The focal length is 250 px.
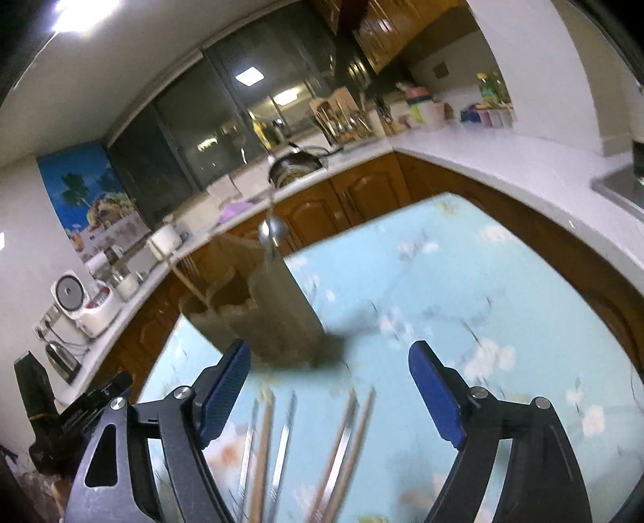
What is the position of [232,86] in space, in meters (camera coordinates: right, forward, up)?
(-0.743, 1.426, 1.493)

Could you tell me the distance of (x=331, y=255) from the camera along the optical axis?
1.658 feet

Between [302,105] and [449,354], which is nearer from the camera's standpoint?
[449,354]

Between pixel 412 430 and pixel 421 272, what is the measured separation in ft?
0.741

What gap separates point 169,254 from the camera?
1588 mm

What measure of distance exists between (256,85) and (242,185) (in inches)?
33.11

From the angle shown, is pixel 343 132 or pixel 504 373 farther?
pixel 343 132

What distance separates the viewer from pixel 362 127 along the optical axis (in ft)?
4.441

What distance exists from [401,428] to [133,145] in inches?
106.97

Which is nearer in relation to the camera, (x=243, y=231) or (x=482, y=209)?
(x=482, y=209)

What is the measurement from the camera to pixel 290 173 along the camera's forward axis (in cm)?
125.0

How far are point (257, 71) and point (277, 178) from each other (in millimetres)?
1068

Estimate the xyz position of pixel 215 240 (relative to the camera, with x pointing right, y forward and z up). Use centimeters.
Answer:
(-13.9, 28.8, 4.4)

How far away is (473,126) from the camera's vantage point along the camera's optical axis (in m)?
0.778

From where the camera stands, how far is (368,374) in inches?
9.88

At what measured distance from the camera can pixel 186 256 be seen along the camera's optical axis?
4.234 feet

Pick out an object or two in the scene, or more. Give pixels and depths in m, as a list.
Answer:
- metal spoon [272,231]: 0.272 m

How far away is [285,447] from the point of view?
21.5cm
